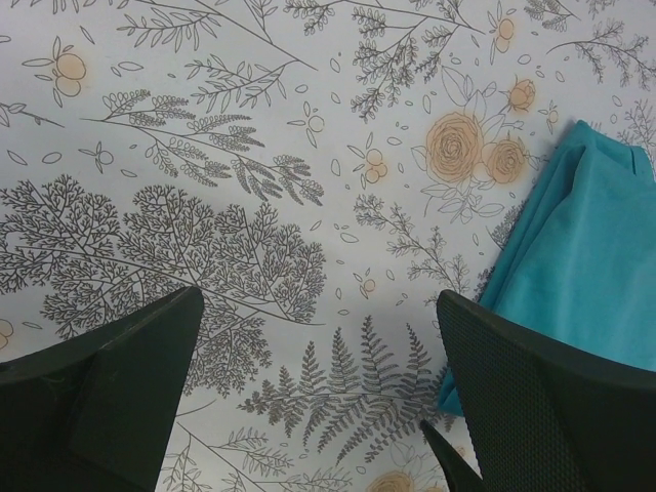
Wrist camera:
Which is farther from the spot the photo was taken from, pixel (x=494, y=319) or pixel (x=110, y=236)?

Pixel (x=110, y=236).

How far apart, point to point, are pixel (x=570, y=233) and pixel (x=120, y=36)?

About 0.255m.

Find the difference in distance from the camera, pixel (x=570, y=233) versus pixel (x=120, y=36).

About 0.075m.

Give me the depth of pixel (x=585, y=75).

About 0.251m.

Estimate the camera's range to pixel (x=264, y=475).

About 0.239m.

